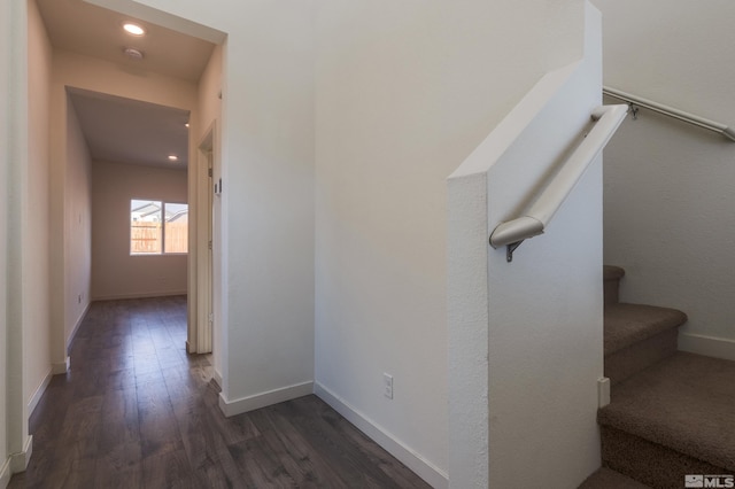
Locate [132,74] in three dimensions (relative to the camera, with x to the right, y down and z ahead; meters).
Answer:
(-2.25, -1.63, 3.16)

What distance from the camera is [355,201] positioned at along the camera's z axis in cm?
212

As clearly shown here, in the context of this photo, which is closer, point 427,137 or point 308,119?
point 427,137

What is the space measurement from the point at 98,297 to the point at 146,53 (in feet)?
19.1

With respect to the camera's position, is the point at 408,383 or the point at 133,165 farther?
the point at 133,165

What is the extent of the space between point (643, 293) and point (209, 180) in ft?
11.7

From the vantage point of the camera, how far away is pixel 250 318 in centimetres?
228

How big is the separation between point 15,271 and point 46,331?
5.16 feet

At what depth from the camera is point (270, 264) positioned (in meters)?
2.37

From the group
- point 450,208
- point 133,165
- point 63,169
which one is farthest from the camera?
point 133,165

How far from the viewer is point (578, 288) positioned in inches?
42.0

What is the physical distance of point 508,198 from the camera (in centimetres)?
82

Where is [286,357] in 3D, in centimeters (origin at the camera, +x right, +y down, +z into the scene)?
(-59, 83, 243)

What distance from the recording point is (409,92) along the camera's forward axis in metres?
1.71

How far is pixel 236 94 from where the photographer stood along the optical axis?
223 cm

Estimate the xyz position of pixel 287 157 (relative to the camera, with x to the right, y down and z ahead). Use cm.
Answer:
(-59, -64, 243)

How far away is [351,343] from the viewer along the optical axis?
2.14 meters

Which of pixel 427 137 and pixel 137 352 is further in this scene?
pixel 137 352

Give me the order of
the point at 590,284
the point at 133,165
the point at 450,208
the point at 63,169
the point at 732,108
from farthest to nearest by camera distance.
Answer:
the point at 133,165
the point at 63,169
the point at 732,108
the point at 590,284
the point at 450,208

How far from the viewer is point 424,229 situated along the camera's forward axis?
5.25ft

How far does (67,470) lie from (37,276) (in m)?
1.51

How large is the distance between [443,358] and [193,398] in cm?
198

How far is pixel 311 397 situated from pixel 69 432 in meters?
1.47
